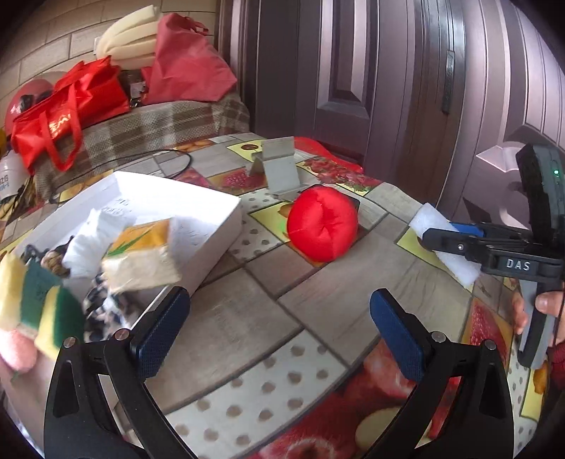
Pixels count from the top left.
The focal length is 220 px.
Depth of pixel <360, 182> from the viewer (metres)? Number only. 0.344
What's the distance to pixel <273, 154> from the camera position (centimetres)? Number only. 30.1
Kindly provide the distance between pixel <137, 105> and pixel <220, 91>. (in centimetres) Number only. 32.2
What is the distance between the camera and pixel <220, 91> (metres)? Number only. 0.521
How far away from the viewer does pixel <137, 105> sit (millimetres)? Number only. 540
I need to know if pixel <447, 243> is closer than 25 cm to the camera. yep
